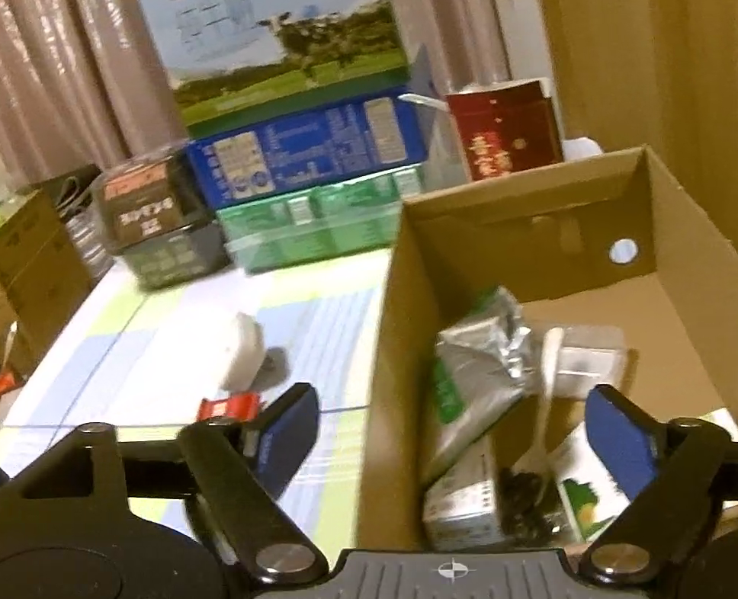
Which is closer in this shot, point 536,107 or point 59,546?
point 59,546

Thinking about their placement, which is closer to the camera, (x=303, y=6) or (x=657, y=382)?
(x=657, y=382)

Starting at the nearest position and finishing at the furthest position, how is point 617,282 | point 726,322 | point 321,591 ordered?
point 321,591, point 726,322, point 617,282

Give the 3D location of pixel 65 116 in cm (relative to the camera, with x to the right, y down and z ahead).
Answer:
(-105.5, -59.2, 168.5)

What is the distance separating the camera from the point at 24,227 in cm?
130.9

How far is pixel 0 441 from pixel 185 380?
29.1 cm

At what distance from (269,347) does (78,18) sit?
153.6 centimetres

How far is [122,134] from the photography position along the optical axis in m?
1.69

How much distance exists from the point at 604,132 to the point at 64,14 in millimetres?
1620

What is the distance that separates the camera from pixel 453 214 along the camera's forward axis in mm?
463

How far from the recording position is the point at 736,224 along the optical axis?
805mm

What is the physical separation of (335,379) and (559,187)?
0.26m

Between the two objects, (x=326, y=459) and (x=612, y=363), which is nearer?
(x=612, y=363)

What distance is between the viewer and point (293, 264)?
2.321 feet

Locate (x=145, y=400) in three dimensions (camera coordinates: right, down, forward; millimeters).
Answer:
(-244, 111, 583)

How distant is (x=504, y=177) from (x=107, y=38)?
61.94 inches

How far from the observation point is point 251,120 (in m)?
0.61

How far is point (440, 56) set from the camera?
58.35 inches

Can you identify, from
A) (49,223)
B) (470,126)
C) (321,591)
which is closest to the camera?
(321,591)

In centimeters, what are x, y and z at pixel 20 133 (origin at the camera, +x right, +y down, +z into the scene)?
(-131.5, -57.2, 177.4)

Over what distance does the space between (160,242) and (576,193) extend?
0.53 meters

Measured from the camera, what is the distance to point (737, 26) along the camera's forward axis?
62.1cm

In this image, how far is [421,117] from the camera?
0.58m
